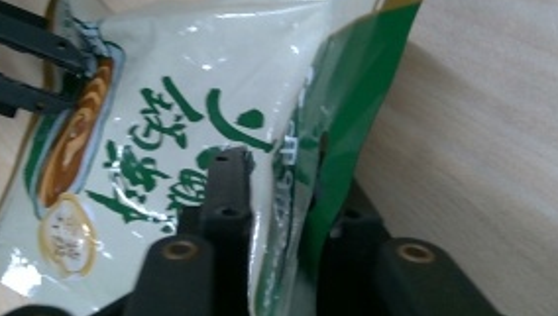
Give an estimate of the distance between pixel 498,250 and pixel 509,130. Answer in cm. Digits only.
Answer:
2.9
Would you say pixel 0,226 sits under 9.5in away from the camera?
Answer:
yes
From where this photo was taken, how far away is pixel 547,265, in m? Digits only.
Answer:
0.101
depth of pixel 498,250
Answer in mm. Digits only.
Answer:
105
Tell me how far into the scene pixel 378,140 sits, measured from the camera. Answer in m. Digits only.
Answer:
0.121
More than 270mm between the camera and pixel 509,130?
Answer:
no
